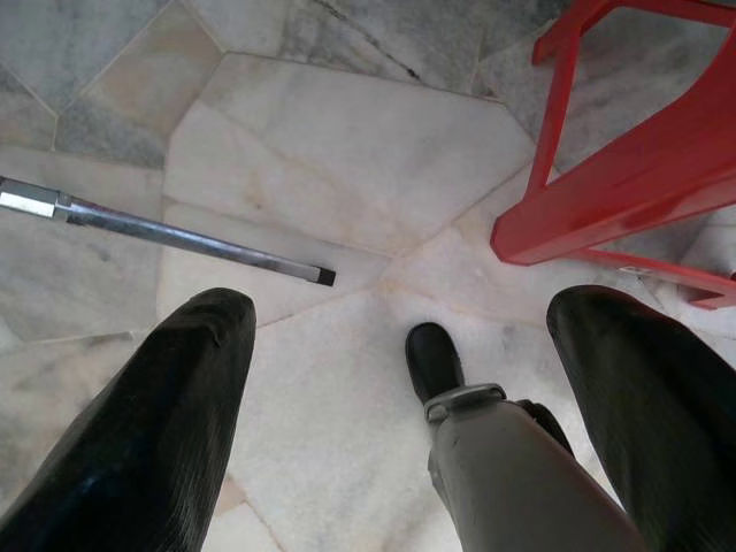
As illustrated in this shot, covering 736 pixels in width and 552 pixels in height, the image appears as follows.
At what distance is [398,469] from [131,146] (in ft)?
1.951

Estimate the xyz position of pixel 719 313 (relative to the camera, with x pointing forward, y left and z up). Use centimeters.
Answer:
(64.5, -47.7, -5.4)

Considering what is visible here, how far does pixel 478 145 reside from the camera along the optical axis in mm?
659

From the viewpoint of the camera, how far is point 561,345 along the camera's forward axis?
0.098m

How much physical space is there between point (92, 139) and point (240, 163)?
0.220 meters

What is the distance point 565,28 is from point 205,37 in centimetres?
49.2

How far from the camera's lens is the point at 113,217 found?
413 millimetres

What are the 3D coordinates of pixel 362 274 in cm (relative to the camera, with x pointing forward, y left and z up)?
(65.9, 1.5, 0.0)

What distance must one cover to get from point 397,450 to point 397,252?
27.4 cm

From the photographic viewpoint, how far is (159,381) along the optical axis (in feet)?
0.204

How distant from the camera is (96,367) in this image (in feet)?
2.158

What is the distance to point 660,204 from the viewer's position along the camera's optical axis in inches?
13.37

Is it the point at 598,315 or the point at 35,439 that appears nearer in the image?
the point at 598,315

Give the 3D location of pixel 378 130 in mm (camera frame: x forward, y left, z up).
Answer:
(665, -8, 204)

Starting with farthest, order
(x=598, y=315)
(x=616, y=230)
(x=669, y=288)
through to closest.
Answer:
(x=669, y=288) → (x=616, y=230) → (x=598, y=315)

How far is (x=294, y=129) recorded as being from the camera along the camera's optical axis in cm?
66.8

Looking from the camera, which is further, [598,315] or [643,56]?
[643,56]

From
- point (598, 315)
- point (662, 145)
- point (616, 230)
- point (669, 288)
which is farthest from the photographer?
point (669, 288)

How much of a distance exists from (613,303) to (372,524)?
0.653 meters

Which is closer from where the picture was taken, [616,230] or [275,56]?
[616,230]

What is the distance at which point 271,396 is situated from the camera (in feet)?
2.135

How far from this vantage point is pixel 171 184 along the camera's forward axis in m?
0.669

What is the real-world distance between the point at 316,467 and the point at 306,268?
277 mm
